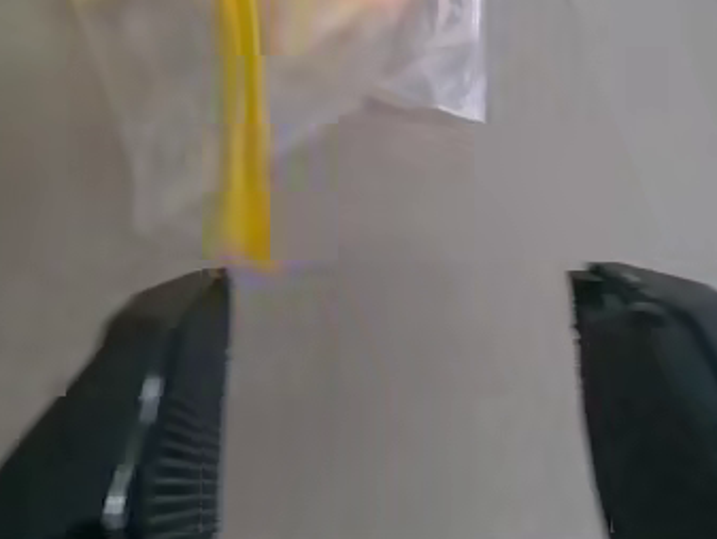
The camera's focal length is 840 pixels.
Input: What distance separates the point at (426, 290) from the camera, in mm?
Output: Estimated at 180 mm.
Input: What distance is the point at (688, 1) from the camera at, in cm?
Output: It's about 35.0 cm away.
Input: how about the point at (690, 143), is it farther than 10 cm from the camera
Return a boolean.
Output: True
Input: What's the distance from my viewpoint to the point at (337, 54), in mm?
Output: Around 136 mm.
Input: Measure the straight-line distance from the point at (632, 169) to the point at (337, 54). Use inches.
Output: About 6.4 in.
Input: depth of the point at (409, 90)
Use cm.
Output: Looks like 18.8 cm.
